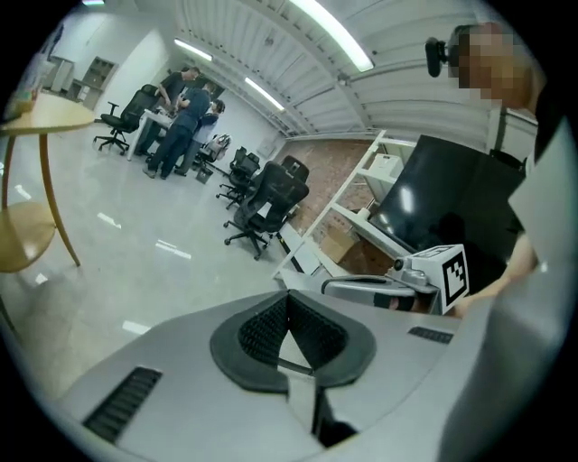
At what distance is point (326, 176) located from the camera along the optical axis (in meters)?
2.427

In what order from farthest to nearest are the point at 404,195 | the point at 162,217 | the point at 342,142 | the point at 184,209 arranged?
the point at 342,142, the point at 184,209, the point at 162,217, the point at 404,195

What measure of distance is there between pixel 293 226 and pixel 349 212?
1564 mm

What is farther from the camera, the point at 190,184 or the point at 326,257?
the point at 190,184

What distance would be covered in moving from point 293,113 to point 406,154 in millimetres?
3426

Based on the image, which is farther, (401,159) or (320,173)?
(320,173)

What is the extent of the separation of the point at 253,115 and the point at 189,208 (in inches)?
176.73

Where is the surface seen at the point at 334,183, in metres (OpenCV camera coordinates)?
(0.806, -0.764, 2.210)

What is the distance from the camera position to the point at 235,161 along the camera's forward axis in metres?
4.256

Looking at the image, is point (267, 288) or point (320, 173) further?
point (320, 173)

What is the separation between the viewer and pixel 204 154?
2.743 meters

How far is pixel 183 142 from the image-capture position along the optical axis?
1.363m

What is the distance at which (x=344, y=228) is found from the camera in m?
1.774

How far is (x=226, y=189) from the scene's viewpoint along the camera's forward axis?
3.204m

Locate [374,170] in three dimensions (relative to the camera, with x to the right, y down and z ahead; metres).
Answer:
(0.753, -0.497, 1.019)

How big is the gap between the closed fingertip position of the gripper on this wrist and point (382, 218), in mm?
755

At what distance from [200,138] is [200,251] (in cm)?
205.9

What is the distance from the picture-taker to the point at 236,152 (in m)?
4.137

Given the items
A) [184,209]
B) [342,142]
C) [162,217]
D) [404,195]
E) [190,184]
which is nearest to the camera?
[404,195]

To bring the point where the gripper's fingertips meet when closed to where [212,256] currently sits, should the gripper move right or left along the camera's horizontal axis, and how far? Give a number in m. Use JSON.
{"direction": "left", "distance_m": 0.663}

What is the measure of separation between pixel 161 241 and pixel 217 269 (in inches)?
19.44

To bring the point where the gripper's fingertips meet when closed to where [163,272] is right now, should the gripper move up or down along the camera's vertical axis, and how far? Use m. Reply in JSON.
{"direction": "down", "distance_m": 0.230}

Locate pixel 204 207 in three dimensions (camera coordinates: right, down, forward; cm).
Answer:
(-114.8, -27.8, 171.4)

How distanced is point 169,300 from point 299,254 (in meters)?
1.733

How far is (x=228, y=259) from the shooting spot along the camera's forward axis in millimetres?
1211

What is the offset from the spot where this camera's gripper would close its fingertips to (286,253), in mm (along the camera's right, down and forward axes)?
(-22, 375, 2188)

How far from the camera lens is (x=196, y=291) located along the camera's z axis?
73.2 centimetres
